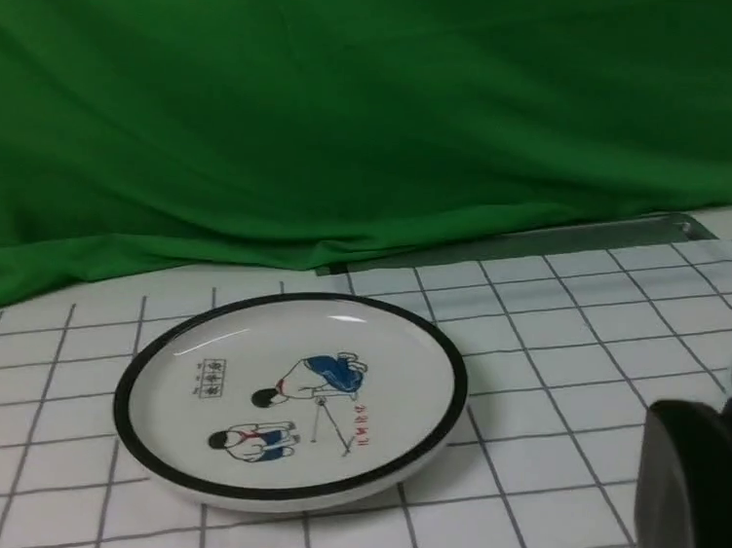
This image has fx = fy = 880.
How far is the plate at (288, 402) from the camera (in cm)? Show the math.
True size ≈ 18.1 cm
Opposite edges: (114, 419), (466, 387)
Size in the image = √((466 − 114)² + (419 − 387)²) = 353 px
Distance from the camera = focal length × true size ÷ size in the image = 880 × 18.1 ÷ 353 = 45.1 cm
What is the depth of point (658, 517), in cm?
11.0
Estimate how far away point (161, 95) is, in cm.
60.5
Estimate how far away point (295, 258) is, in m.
0.642
